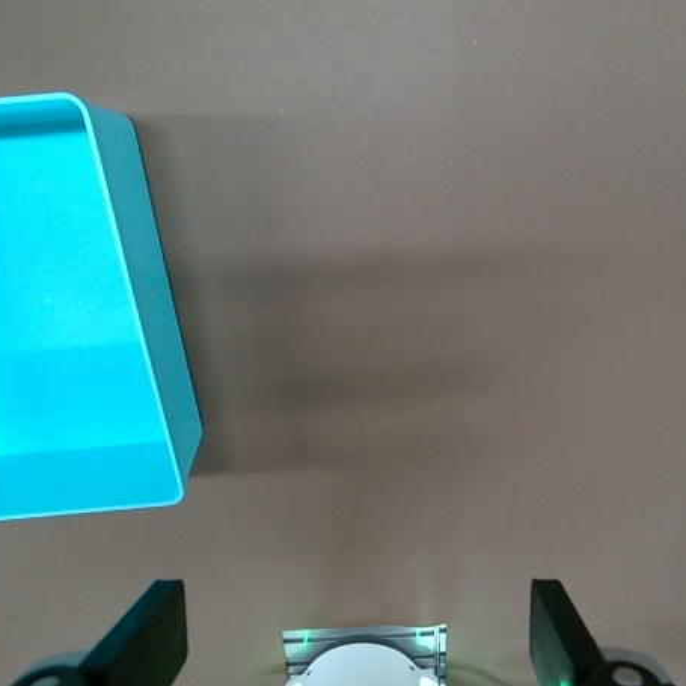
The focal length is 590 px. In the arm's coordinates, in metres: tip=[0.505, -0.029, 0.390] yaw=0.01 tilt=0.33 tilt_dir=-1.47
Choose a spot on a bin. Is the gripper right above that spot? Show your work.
Bin: at (150, 272)
Spot straight below the gripper: (369, 261)
Offset right in the picture ≈ -0.174 m
Offset up in the picture ≈ 0.011 m
Picture right, in the arm's axes = (cos(yaw), sin(yaw)) = (cos(0.01), sin(0.01)) = (1.000, 0.010)
Picture up, in the arm's axes = (-sin(yaw), cos(yaw)) = (-0.010, 1.000)
Move = offset right × picture right + offset up × picture up = -0.174 × (1.000, 0.010) + 0.011 × (-0.010, 1.000) = (-0.174, 0.009) m
Target = tip + move = (0.505, -0.029) + (-0.174, 0.009) = (0.331, -0.020) m
Distance to move = √((-0.174)² + 0.009²) = 0.174 m
Lined up (within 0.02 m)? 0.174 ≥ 0.02, so no
